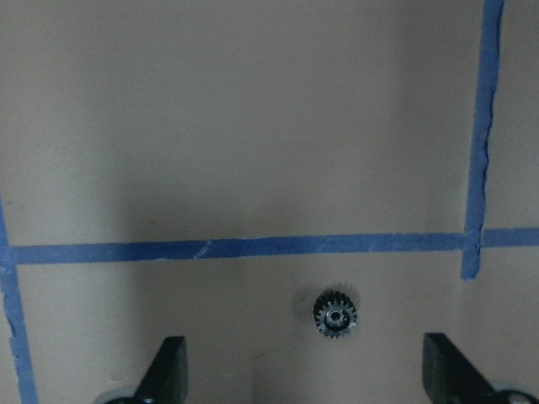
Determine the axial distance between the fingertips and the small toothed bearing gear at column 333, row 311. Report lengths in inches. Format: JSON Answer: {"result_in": 1.7}
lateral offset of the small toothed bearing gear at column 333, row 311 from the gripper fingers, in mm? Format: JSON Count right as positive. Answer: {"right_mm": 19}
